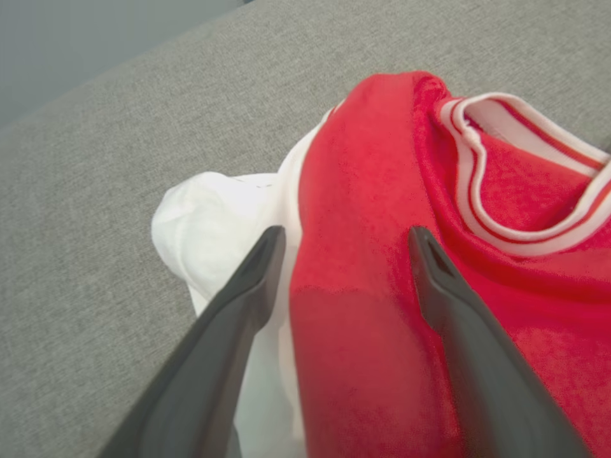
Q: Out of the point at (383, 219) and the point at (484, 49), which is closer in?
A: the point at (383, 219)
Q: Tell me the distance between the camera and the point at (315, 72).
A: 165 mm or so.
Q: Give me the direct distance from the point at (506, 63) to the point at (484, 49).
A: Roughly 14 mm in a straight line.
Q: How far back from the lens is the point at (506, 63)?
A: 145 mm, roughly.
